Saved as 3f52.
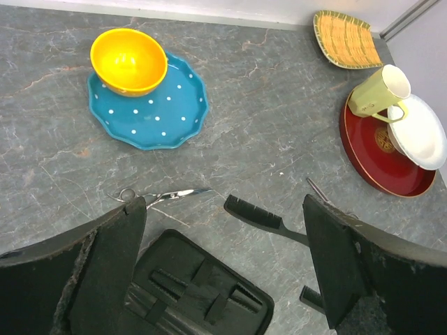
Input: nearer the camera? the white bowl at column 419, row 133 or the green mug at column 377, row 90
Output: the green mug
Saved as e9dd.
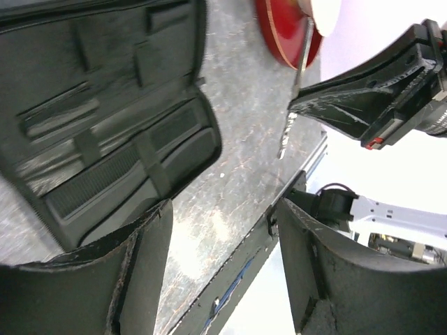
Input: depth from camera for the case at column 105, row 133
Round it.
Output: ~24 cm
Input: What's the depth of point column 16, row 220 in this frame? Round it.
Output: ~20 cm
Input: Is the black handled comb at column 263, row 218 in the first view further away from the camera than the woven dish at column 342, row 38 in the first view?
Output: no
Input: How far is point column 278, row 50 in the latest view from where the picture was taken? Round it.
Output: ~45 cm
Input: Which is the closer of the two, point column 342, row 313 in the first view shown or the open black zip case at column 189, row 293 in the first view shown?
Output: point column 342, row 313 in the first view shown
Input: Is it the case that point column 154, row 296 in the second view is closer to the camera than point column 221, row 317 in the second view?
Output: yes
